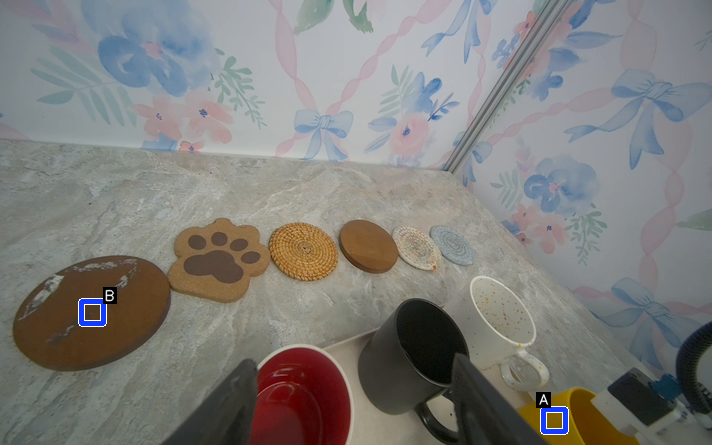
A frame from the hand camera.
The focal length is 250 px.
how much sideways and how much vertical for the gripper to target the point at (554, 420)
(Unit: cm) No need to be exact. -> right by 21, down by 19
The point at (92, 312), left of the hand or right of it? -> left
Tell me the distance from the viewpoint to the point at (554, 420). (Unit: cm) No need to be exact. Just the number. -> 25
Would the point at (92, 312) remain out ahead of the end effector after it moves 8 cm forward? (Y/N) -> Y.
